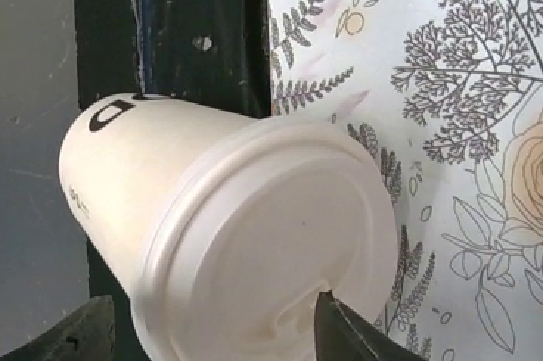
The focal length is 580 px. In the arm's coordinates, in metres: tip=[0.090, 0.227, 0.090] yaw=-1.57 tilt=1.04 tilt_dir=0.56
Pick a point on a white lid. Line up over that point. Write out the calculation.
White lid: at (279, 218)
Going straight down, the gripper lands at: (232, 307)
Offset right in the image ≈ 0.008 m
Offset up in the image ≈ 0.023 m
Image right, in the arm's axes = (cos(yaw), sin(yaw)) = (cos(-1.57), sin(-1.57)) = (0.001, -1.000)
Image up, in the arm's axes = (-sin(yaw), cos(yaw)) = (1.000, 0.001)
Move = offset right × image right + offset up × image up = 0.008 × (0.001, -1.000) + 0.023 × (1.000, 0.001) = (0.023, -0.008) m
Target = tip + move = (0.090, 0.227) + (0.023, -0.008) = (0.113, 0.219) m
Length of the move = √(0.023² + (-0.008)²) = 0.024 m
Lined up before moving (within 0.02 m)? 0.024 ≥ 0.02, so no
